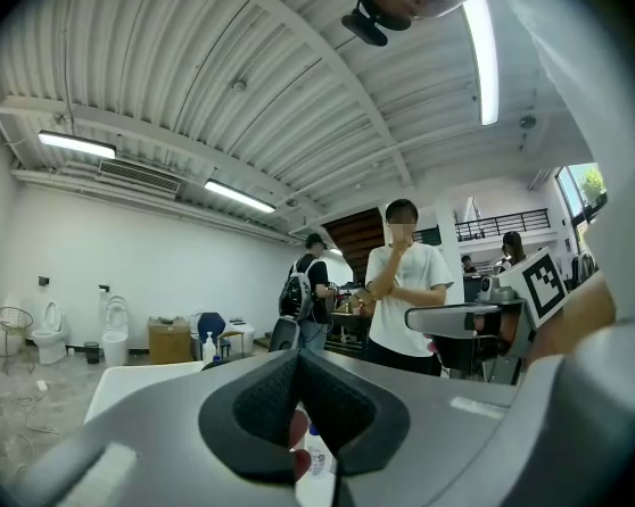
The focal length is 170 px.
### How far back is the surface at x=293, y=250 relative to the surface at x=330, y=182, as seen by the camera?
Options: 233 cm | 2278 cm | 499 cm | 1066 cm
233 cm

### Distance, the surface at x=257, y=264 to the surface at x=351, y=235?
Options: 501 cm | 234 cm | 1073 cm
234 cm

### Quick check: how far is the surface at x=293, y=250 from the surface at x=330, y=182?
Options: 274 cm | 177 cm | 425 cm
274 cm

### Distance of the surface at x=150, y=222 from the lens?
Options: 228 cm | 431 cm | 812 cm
228 cm

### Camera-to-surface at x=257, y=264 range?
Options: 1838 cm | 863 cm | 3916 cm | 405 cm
405 cm

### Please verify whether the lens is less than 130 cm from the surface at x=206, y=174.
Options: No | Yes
No

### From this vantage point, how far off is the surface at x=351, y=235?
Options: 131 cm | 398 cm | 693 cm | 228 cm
398 cm

